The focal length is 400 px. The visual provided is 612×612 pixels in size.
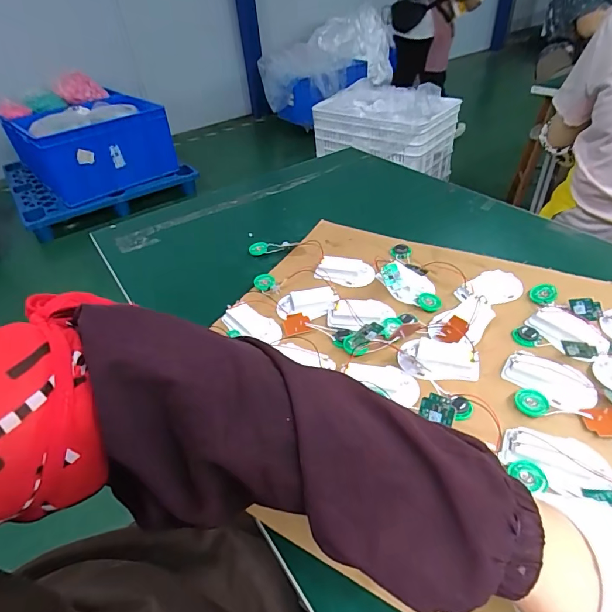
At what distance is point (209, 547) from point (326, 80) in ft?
8.577

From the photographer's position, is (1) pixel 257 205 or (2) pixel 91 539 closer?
(2) pixel 91 539

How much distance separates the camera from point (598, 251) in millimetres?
596

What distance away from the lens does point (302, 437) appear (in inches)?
7.47

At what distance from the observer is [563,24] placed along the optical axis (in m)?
1.347

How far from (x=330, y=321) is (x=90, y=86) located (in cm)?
244.5

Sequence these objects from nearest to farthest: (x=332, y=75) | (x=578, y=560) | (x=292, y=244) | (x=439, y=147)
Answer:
(x=578, y=560), (x=292, y=244), (x=439, y=147), (x=332, y=75)

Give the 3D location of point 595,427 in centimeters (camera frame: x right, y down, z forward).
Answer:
(25.5, 10.7, 35.5)

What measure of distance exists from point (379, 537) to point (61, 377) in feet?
0.519

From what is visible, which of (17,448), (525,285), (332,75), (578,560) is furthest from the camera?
(332,75)

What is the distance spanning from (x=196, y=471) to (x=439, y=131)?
5.205 ft

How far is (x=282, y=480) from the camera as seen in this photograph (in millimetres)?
187

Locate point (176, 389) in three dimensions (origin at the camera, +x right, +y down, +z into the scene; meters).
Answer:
(-0.057, 0.037, 0.180)

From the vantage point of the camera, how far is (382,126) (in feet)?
4.867

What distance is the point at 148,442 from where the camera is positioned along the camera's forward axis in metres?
0.179

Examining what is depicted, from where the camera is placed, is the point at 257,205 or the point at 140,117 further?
the point at 140,117

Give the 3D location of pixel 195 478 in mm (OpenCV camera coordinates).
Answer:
(-51, 80, 186)

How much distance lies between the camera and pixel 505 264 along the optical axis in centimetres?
52.7

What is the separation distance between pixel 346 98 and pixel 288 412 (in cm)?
167.2

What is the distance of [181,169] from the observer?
2.231 metres

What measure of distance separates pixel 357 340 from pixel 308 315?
8.6cm

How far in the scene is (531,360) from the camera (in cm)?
40.0

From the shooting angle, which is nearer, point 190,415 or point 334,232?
point 190,415
